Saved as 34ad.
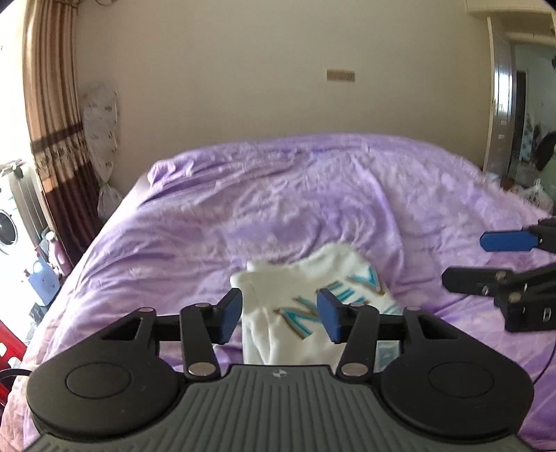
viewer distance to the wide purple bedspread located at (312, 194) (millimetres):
783
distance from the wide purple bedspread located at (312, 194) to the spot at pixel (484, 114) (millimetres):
2870
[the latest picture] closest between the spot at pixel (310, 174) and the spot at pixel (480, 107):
spot at pixel (310, 174)
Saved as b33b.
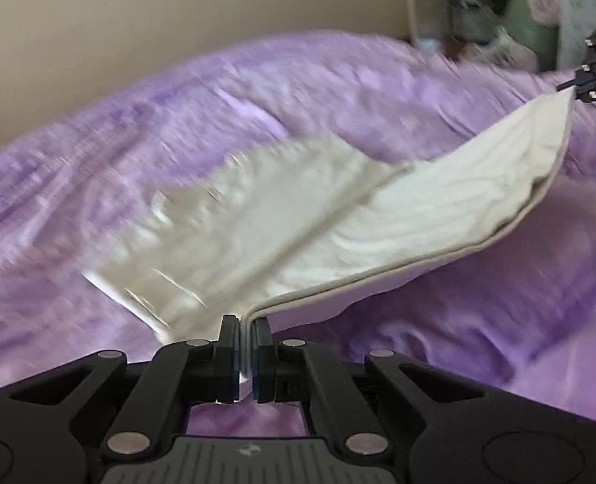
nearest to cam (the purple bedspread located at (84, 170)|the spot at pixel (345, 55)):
purple bedspread located at (84, 170)
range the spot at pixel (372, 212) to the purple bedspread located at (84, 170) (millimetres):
621
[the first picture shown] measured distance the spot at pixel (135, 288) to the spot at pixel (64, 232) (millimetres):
1350
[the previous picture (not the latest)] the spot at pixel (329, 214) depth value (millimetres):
693
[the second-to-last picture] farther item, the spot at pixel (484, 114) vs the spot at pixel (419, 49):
spot at pixel (484, 114)
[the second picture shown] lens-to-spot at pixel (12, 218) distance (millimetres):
662
